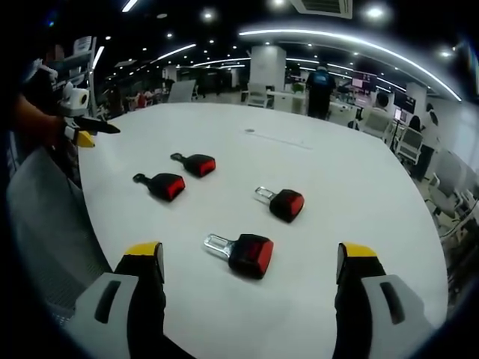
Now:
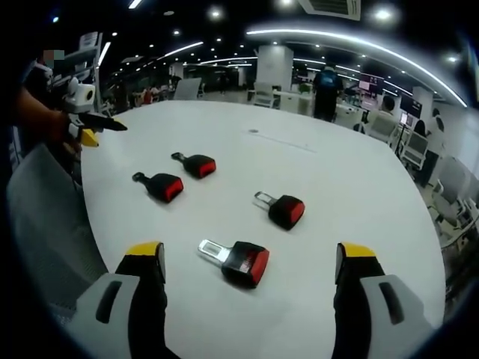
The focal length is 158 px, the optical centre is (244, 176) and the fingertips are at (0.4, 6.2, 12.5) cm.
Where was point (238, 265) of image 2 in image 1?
[245, 257]
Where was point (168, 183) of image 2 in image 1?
[170, 182]
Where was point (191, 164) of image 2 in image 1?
[191, 164]
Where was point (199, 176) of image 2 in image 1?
[200, 174]
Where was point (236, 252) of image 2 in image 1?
[241, 244]
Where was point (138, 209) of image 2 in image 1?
[139, 208]
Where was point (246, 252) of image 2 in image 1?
[251, 244]
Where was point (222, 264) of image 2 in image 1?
[228, 257]
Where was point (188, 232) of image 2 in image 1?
[192, 228]
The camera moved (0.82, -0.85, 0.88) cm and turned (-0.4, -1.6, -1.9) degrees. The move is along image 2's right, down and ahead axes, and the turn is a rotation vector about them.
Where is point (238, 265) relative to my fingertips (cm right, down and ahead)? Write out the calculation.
In image 1: (245, 257)
Lens distortion: too large to triangulate
Depth ≈ 15.5 cm
Right of the camera ≈ -0.7 cm
Down from the camera ≈ 9.8 cm
From the fingertips = (right, down, depth) − fingertips = (-0.7, 9.8, 15.5) − (0.4, 6.2, 12.5) = (-1.1, 3.6, 3.0) cm
Is that point where the fingertips would close? no
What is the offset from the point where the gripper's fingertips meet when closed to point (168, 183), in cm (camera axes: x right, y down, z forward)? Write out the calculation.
In image 1: (170, 182)
Lens distortion: small
Without the rotation = (170, 182) rotated by (0.4, 1.6, 1.9) degrees = (175, 178)
Disparity in x = 175 − 168 = 7 px, too small to triangulate
Depth ≈ 26.6 cm
Right of the camera ≈ -13.9 cm
Down from the camera ≈ 1.3 cm
From the fingertips = (right, down, depth) − fingertips = (-13.9, 1.3, 26.6) − (0.4, 6.2, 12.5) = (-14.3, -4.9, 14.1) cm
Is that point where the fingertips would close? no
